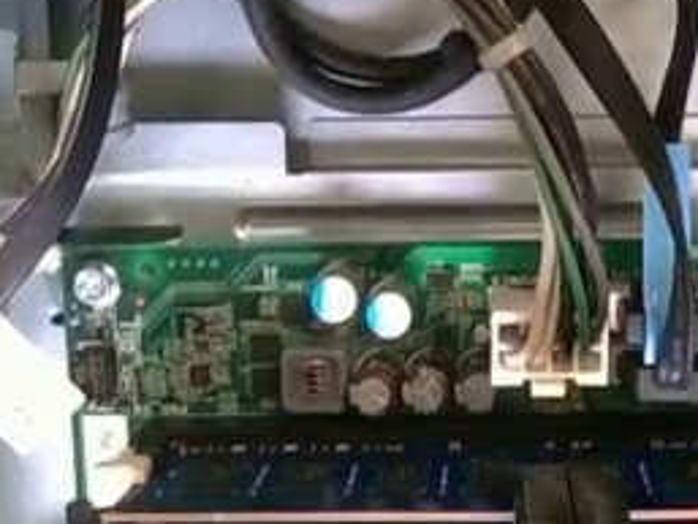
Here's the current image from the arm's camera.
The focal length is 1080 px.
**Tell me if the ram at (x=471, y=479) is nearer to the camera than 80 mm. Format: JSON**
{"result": false}

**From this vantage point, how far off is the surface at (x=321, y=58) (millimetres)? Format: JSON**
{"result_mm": 195}

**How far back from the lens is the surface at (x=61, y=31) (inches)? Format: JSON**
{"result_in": 7.7}

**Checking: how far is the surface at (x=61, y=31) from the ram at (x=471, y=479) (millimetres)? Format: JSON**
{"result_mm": 107}

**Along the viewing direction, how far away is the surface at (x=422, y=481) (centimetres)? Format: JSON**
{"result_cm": 18.6}

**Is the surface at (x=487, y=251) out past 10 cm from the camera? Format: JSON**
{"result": true}

